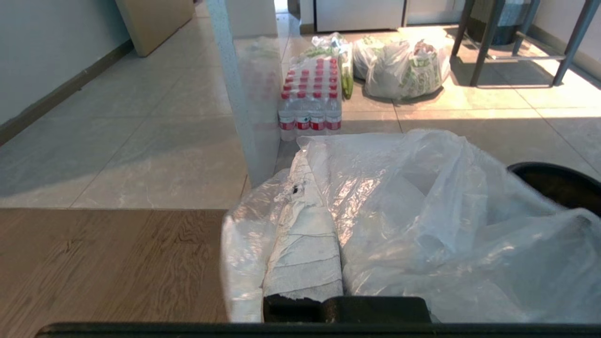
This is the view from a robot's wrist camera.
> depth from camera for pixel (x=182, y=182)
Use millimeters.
about 1142mm
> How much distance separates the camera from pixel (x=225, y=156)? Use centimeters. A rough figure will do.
about 125cm
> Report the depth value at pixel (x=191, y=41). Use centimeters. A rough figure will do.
about 245cm
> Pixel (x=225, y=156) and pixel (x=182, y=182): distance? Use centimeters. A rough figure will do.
about 20cm
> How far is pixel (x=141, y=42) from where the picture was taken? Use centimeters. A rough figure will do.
about 215cm
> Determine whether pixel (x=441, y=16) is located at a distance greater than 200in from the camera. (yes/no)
no
